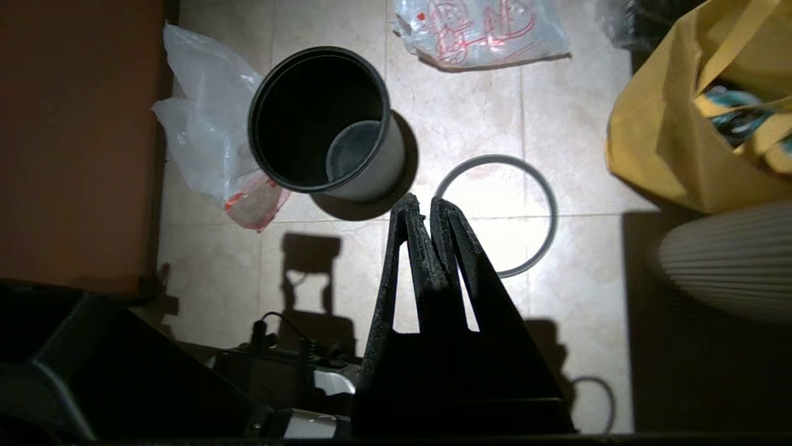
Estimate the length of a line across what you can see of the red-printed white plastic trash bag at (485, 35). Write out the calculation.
Actual size ~ 34.7 cm
Endpoints: (398, 35), (565, 35)
Size in the image = 565 - 398 = 167 px
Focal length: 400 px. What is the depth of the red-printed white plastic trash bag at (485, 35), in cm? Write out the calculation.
Depth = focal length * actual size / size in the image = 400 * 34.7 / 167 = 83.1 cm
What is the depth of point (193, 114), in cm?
85.6
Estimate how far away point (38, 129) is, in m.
0.763
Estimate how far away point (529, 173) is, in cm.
81.9
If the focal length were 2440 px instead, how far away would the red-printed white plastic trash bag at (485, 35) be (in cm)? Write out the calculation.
Depth = focal length * actual size / size in the image = 2440 * 34.7 / 167 = 507.0 cm
